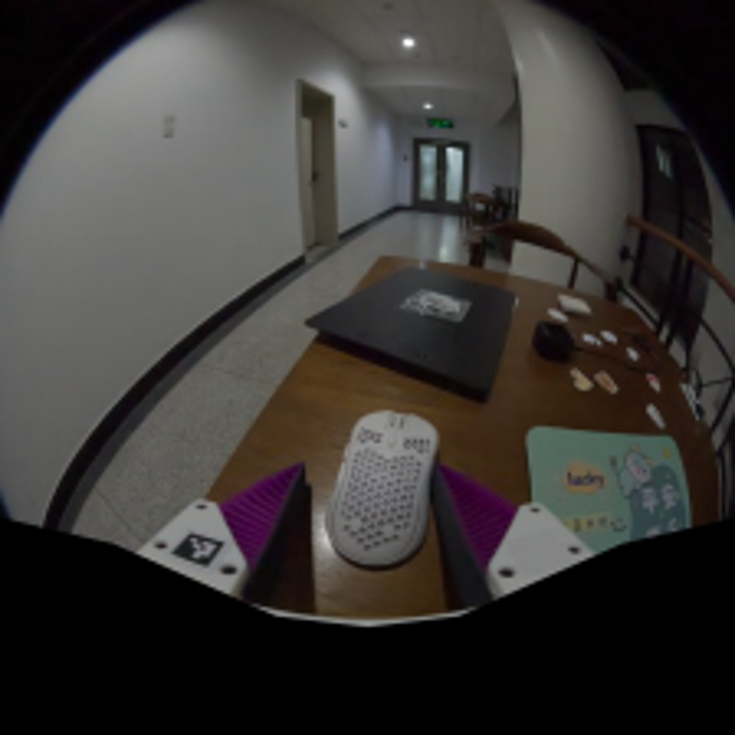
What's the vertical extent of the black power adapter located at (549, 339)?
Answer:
1.2 in
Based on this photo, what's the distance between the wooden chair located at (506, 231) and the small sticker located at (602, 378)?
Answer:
39.9 in
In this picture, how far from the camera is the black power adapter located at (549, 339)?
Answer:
12.0 in
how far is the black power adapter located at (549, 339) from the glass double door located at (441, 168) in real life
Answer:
279.4 in
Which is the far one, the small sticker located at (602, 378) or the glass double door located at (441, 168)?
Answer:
the glass double door
